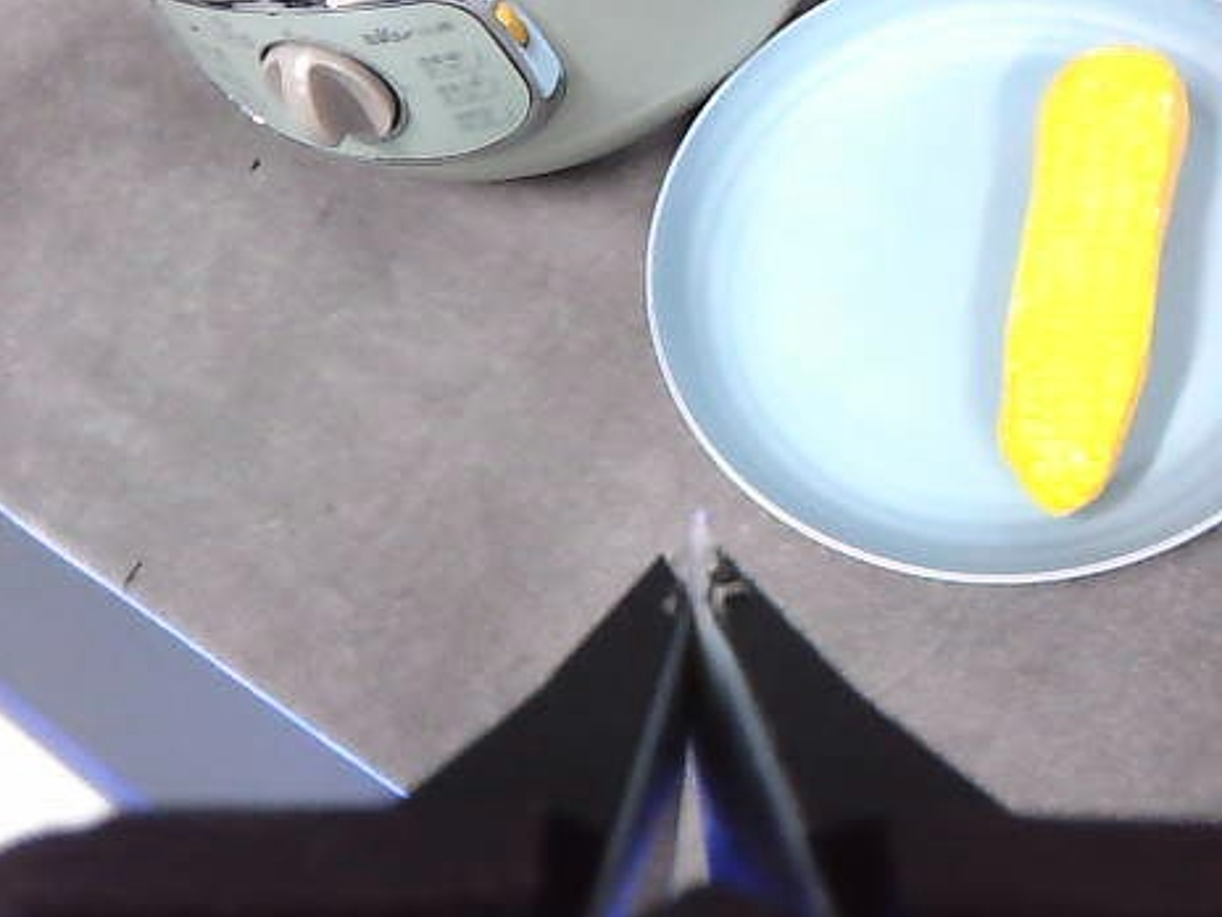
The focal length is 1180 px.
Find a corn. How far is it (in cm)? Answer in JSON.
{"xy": [1115, 106], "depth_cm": 32.4}
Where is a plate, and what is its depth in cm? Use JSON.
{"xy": [836, 230], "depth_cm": 37.3}
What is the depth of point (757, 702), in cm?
9.4
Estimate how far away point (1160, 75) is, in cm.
32.4
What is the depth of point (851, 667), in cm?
32.3
